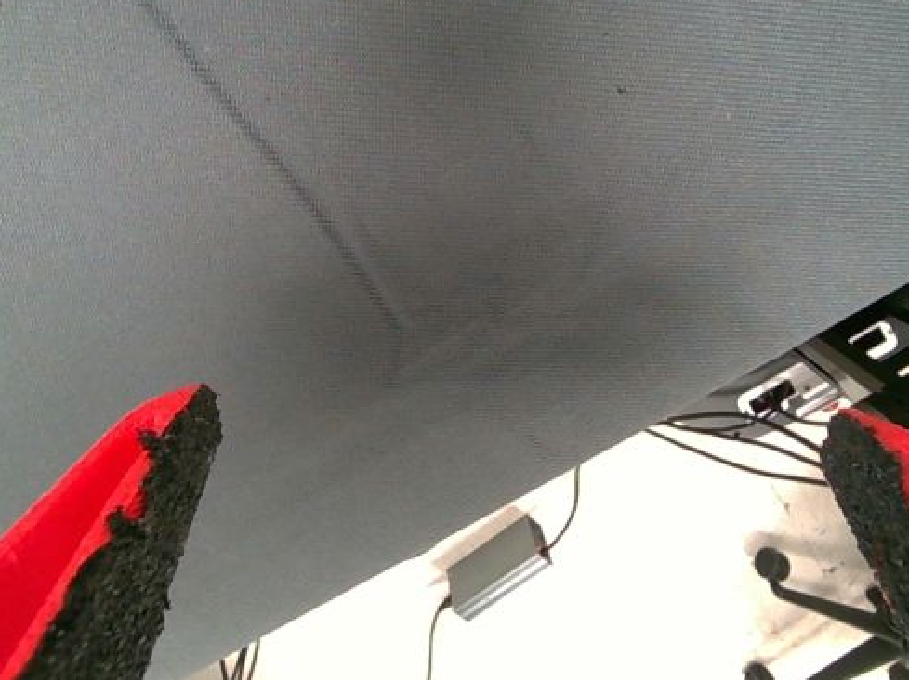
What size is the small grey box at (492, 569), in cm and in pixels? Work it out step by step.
Real span ≈ 21.6 cm
Edges: (452, 598), (542, 535)
Span in pixels = √((542 − 452)² + (598 − 535)²) = 110 px
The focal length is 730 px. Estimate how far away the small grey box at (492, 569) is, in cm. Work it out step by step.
Depth = focal length × real span / span in pixels = 730 × 21.6 / 110 = 143.3 cm
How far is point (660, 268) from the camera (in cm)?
17.6
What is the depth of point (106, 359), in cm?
16.7
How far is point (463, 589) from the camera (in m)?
1.378
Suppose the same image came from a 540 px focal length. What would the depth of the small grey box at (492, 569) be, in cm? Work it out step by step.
Depth = focal length × real span / span in pixels = 540 × 21.6 / 110 = 106.0 cm
